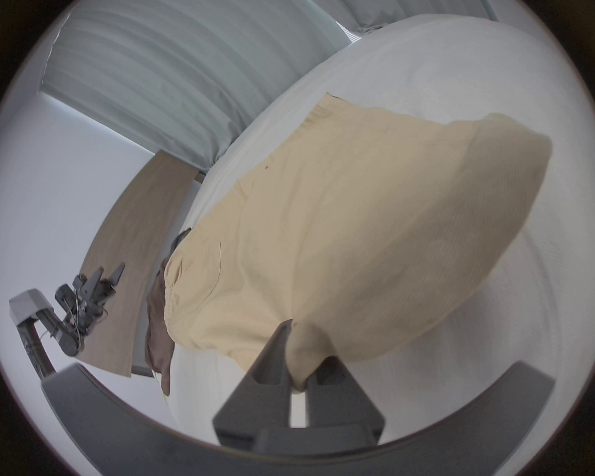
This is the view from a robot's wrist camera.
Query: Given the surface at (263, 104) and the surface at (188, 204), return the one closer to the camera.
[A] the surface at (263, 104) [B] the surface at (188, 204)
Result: A
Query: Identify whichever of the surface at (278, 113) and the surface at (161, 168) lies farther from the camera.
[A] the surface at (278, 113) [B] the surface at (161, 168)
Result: B
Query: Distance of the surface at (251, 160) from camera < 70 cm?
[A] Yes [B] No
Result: A
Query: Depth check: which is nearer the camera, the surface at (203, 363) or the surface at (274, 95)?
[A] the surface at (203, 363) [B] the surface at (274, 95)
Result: A
